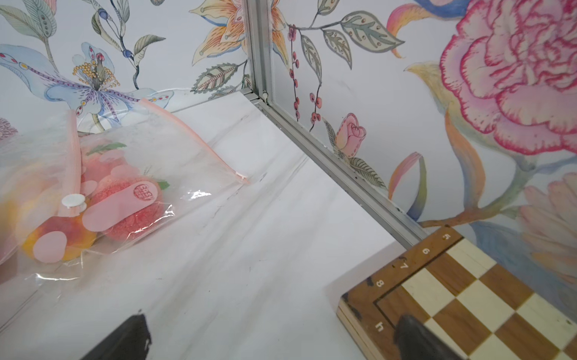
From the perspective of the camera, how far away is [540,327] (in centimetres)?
17.7

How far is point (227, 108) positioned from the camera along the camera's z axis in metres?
0.451

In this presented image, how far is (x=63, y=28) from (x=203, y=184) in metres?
0.313

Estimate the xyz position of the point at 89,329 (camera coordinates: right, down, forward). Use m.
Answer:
(-0.169, 0.118, 0.200)

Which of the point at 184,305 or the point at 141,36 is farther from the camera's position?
the point at 141,36

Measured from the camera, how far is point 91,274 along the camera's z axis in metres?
0.233

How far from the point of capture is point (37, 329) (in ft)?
0.651

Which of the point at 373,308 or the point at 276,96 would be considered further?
the point at 276,96

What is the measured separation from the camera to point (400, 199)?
0.347 meters

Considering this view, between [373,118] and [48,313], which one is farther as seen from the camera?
[373,118]

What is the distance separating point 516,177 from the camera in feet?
0.763

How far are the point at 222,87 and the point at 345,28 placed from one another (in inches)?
11.23

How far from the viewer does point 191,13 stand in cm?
43.2

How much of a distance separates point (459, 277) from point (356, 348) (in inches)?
3.61

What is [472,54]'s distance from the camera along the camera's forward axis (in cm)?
23.0

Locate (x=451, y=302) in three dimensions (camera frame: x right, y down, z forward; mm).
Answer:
(114, 81, 188)

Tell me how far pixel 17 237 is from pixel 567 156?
42.9cm

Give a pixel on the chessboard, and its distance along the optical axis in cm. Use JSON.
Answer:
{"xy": [503, 323], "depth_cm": 17.8}
